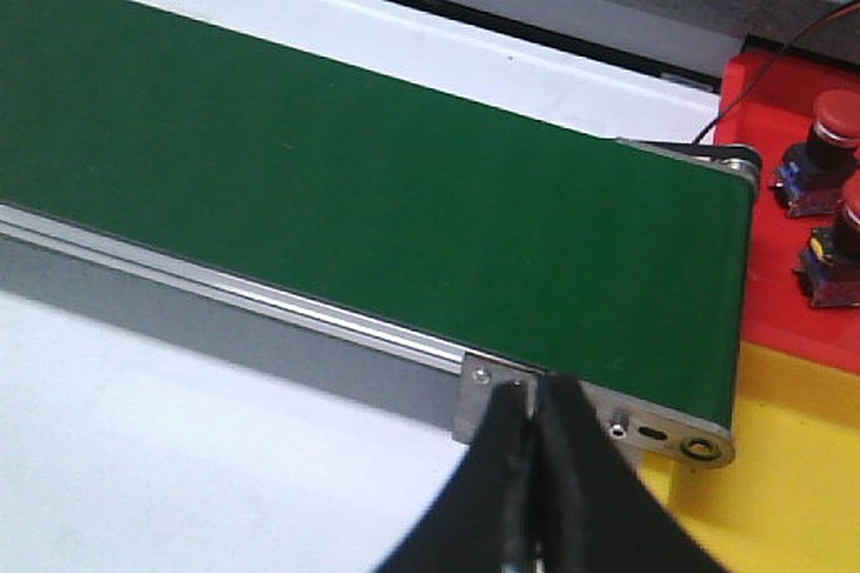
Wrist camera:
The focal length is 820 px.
Prompt: In the direction the gripper is pointing, how far off is the green conveyor belt seen at 335,174?
Response: 27.0 centimetres.

Prompt: To get my fingers lined up with the green conveyor belt seen at 335,174, which way and how far do I move sideways?
Response: 9.5 centimetres left.

